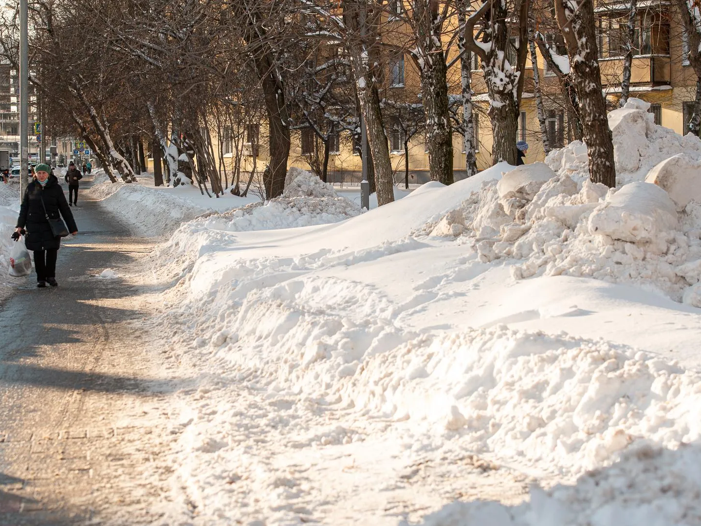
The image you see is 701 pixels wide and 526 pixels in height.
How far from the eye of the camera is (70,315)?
33.2ft

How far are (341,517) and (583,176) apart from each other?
720 cm

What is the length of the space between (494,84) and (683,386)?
9592 mm

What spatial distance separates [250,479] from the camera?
15.3ft

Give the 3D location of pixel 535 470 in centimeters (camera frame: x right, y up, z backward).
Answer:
(90, -101, -447)

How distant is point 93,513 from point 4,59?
134ft

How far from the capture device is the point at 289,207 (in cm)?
1944

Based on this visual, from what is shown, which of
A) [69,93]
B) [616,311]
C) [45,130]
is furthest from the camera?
[45,130]

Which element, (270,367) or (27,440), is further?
(270,367)

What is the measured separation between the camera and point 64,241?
64.2 feet

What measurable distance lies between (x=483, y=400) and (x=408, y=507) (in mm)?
1190

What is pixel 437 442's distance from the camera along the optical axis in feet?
16.6

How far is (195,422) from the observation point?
5.78 m

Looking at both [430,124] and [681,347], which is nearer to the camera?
[681,347]

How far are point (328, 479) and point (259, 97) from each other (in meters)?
19.8

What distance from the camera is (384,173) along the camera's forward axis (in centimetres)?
1613

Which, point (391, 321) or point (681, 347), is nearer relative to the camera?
point (681, 347)

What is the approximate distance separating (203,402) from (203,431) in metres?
0.72

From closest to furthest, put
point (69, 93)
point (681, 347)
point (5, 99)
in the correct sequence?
point (681, 347)
point (69, 93)
point (5, 99)

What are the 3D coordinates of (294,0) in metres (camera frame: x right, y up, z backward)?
(-0.92, 4.34, -15.05)

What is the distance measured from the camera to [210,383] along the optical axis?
6.84 meters

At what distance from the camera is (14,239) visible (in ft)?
40.3

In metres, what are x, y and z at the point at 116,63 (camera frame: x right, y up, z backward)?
(-5.78, 4.93, -22.39)
